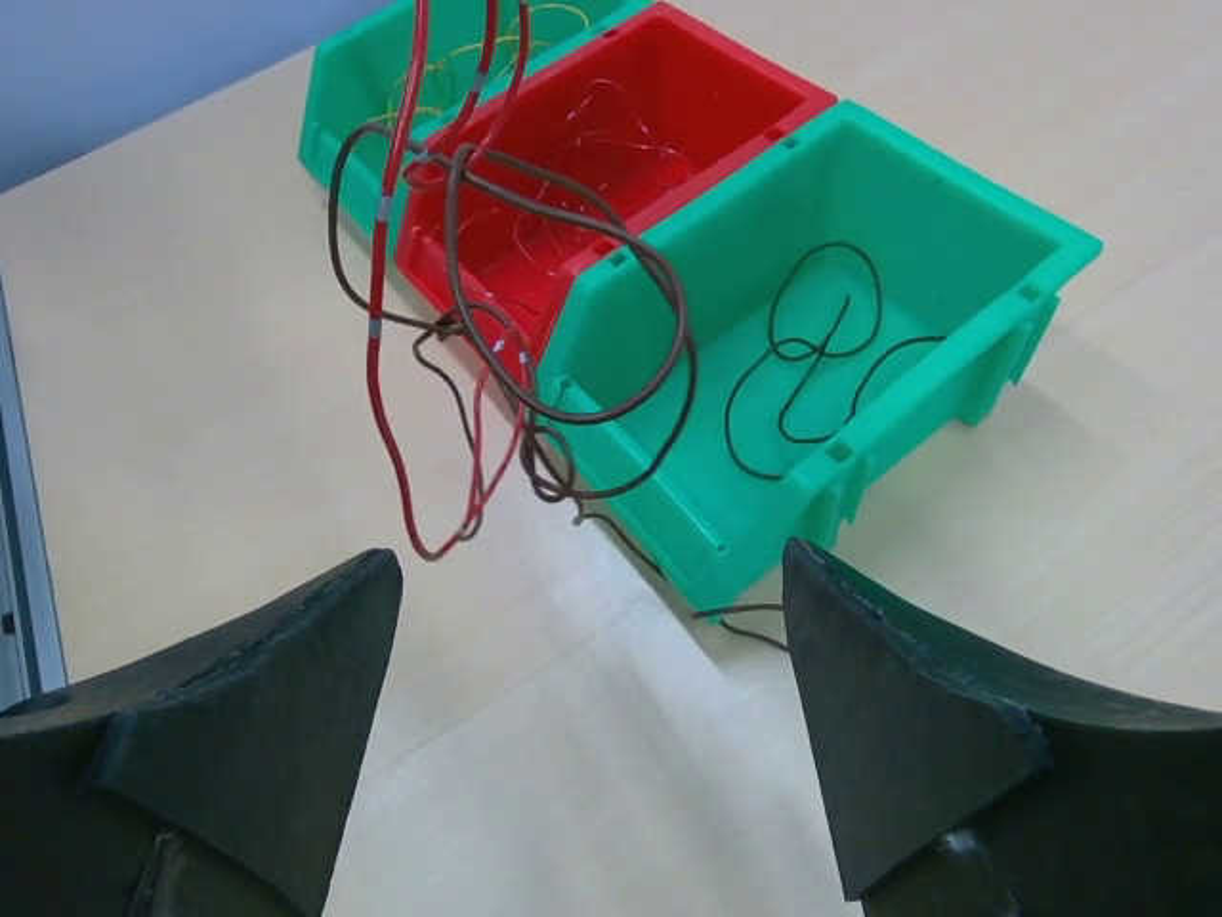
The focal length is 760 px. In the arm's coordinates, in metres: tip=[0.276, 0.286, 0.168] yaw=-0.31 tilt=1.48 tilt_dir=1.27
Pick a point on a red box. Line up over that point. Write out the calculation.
Red box: at (652, 113)
Spot straight below the gripper: (657, 746)
Error right in the picture ≈ 0.015 m
Error up in the picture ≈ 0.304 m
Picture right, in the arm's axes = (cos(yaw), sin(yaw)) = (cos(-0.31), sin(-0.31)) = (0.952, -0.305)
Picture up, in the arm's axes = (-sin(yaw), cos(yaw)) = (0.305, 0.952)
Move = error right × picture right + error up × picture up = 0.015 × (0.952, -0.305) + 0.304 × (0.305, 0.952) = (0.107, 0.285) m
Goal = tip + move = (0.276, 0.286) + (0.107, 0.285) = (0.383, 0.571) m
Distance to move = √(0.107² + 0.285²) = 0.304 m
Lined up to begin with (within 0.02 m)? 0.304 ≥ 0.02, so no
